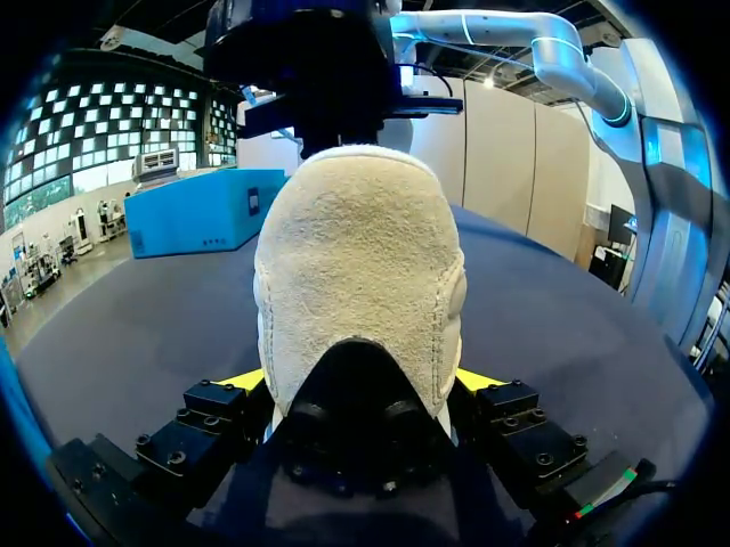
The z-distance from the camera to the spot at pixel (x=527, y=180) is 1854 mm.
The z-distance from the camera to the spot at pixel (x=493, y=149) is 1798 mm.
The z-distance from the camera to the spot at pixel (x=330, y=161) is 68 mm.
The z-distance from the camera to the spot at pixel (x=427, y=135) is 1846 mm.
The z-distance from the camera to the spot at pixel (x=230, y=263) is 319 mm.
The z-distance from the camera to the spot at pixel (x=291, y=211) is 71 mm.
